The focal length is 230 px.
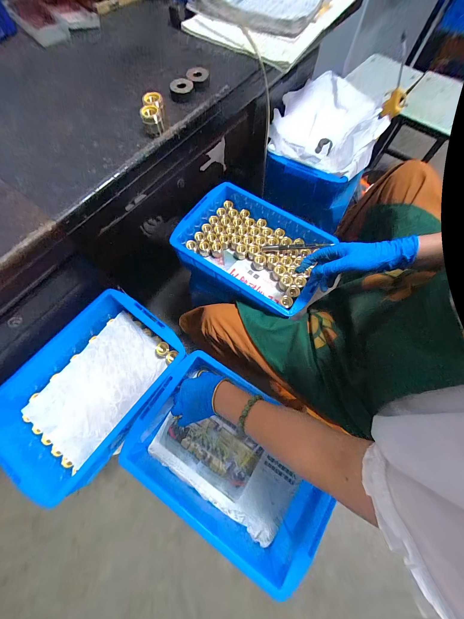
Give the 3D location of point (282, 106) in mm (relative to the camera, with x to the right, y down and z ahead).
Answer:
(145, -581, 669)

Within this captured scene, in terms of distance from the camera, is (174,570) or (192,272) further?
(174,570)

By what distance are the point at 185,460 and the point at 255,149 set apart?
875 mm

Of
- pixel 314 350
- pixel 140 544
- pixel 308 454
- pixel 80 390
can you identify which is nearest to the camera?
pixel 308 454

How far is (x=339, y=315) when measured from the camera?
1.539 ft

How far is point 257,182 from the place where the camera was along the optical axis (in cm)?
86.9

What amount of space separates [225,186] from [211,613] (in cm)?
135.1

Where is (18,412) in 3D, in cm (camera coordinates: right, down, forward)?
(-44.4, 21.4, 48.5)

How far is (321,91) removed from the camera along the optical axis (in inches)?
27.92

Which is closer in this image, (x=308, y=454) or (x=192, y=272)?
(x=308, y=454)

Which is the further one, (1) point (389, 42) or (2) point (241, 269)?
(1) point (389, 42)

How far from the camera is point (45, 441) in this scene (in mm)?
475

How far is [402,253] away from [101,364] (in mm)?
636

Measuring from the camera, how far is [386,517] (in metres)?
0.191

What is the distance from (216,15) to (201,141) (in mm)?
237

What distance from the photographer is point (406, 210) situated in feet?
1.697

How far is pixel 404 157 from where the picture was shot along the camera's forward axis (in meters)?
1.090

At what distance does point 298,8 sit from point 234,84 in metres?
0.254

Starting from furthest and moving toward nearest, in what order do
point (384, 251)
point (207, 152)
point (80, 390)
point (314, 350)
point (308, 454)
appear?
point (207, 152)
point (80, 390)
point (314, 350)
point (384, 251)
point (308, 454)

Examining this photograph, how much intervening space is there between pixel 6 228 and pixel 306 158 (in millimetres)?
658

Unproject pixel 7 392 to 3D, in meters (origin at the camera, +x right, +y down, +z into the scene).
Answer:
(-0.455, 0.167, 0.473)

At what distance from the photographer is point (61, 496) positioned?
0.398 meters

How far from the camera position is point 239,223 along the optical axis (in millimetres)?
627
